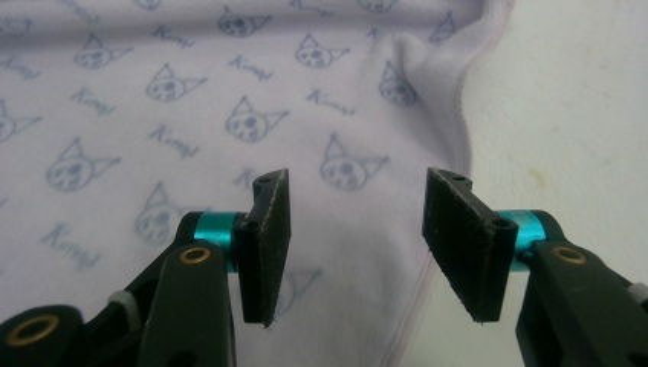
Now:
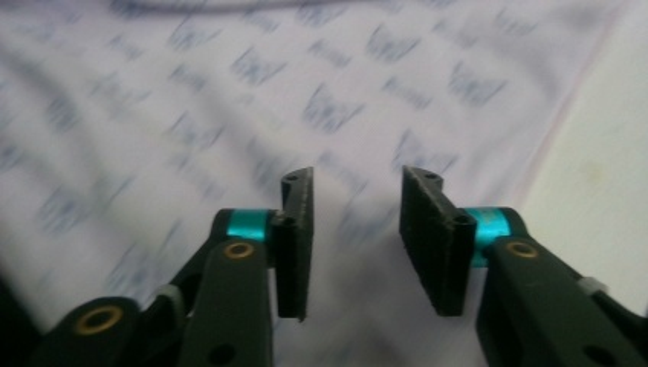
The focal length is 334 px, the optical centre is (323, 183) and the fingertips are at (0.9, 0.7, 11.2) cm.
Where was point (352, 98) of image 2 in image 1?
[276, 108]
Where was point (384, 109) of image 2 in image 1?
[310, 117]
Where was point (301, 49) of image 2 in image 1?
[222, 63]
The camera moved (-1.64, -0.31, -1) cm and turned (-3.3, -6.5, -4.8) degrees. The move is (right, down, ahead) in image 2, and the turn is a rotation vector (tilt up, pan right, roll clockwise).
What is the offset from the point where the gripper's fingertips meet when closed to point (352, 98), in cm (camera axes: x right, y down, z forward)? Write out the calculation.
In image 1: (276, 108)
Lens distortion: small
Without the rotation = (276, 108) rotated by (3.3, 6.5, 4.8) degrees = (321, 86)
Shift in x = 321 - 352 = -31 px
Pixels from centre = 321 - 323 = -2 px
Depth = (focal length * move right - pixels from centre * move ahead) / shift = (334 * (-1.64) - (-2) * (-1)) / (-31) = (-547.76 - 2) / (-31) = -549.76 / (-31) = 17.7 cm
Right of the camera = (x - centre x) * depth / focal length = (352 - 323) * 17.7 / 334 = 1.5 cm
Down from the camera = (y - centre y) * depth / focal length = (98 - 183) * 17.7 / 334 = -4.5 cm
Offset = (right, down, depth) - fingertips = (1.5, -4.5, 17.7) - (0.9, 0.7, 11.2) = (0.6, -5.2, 6.5) cm
Is that point where the fingertips would close? no
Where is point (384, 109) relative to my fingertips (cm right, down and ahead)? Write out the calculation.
In image 1: (310, 117)
Lens distortion: small
Without the rotation = (310, 117) rotated by (3.3, 6.5, 4.8) degrees = (354, 97)
Shift in x = 354 - 384 = -30 px
Pixels from centre = 354 - 323 = 31 px
Depth = (focal length * move right - pixels from centre * move ahead) / shift = (334 * (-1.64) - 31 * (-1)) / (-30) = (-547.76 - (-31)) / (-30) = -516.76 / (-30) = 17.2 cm
Right of the camera = (x - centre x) * depth / focal length = (384 - 323) * 17.2 / 334 = 3.1 cm
Down from the camera = (y - centre y) * depth / focal length = (109 - 183) * 17.2 / 334 = -3.8 cm
Offset = (right, down, depth) - fingertips = (3.1, -3.8, 17.2) - (0.9, 0.7, 11.2) = (2.2, -4.5, 6.0) cm
Is that point where the fingertips would close? no
